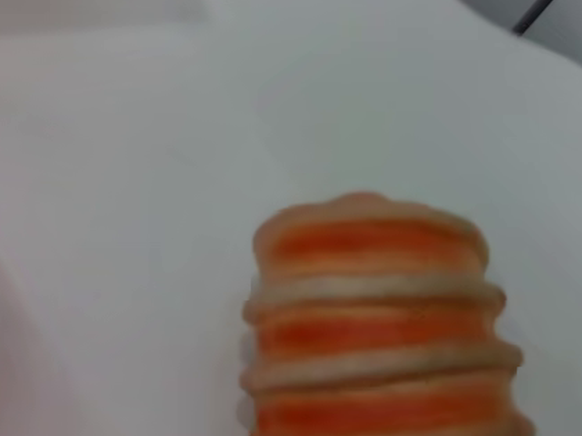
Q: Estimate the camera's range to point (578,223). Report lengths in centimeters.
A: Relative to the camera, point (578,223) sits at a depth of 24.2 cm.
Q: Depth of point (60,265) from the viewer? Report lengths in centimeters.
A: Seen from the camera, point (60,265) lies at a depth of 18.9 cm.
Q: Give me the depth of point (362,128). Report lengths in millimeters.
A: From where the picture was taken, point (362,128) is about 235 mm away.
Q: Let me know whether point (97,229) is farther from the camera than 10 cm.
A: yes
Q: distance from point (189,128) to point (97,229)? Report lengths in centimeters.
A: Point (189,128) and point (97,229) sit about 3.9 cm from each other.
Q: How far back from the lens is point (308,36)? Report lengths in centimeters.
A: The distance from the camera to point (308,36) is 24.6 cm.
